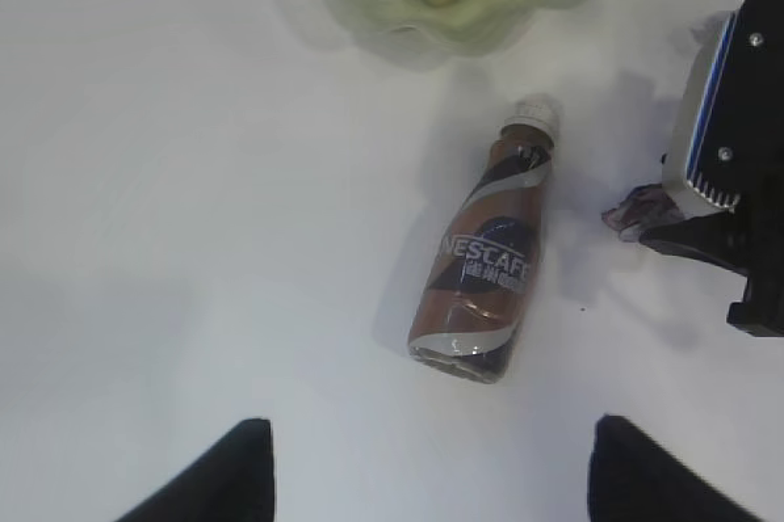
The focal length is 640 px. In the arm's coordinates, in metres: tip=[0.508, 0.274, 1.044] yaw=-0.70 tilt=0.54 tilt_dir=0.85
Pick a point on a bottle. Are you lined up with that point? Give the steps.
Bottle: pixel (477, 294)
Where the gripper would land: (419, 423)
Error right in the picture: about 0.029 m
Error up in the picture: about 0.069 m
Picture right, in the arm's axes = (cos(yaw), sin(yaw)) = (cos(-0.70), sin(-0.70)) = (0.765, -0.644)
Picture up, in the arm's axes = (-sin(yaw), cos(yaw)) = (0.644, 0.765)
Move = error right * picture right + error up * picture up = 0.029 * (0.765, -0.644) + 0.069 * (0.644, 0.765) = (0.067, 0.034) m
New position = tip + move = (0.508, 0.274) + (0.067, 0.034) = (0.575, 0.308) m
Distance to move = sqrt(0.067^2 + 0.034^2) = 0.075 m
Lined up (within 0.02 m)? 0.075 >= 0.02, so no
